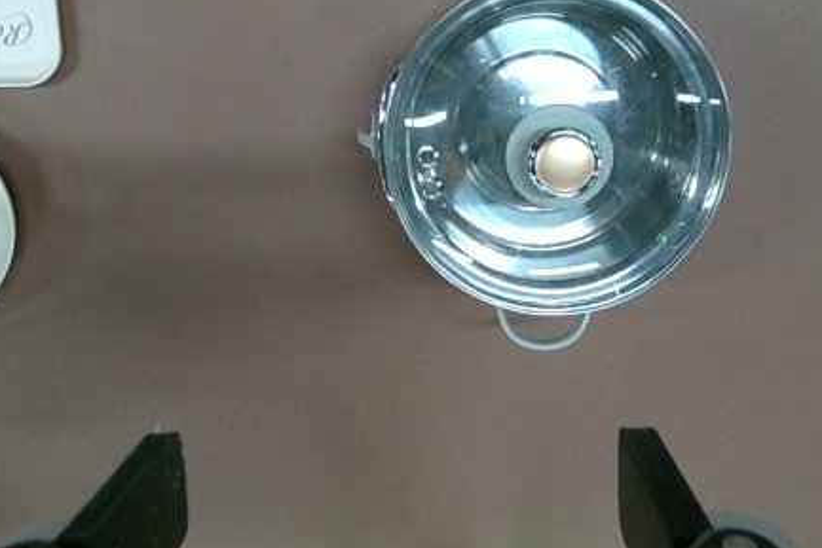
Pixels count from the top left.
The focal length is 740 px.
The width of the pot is 9.5 inches.
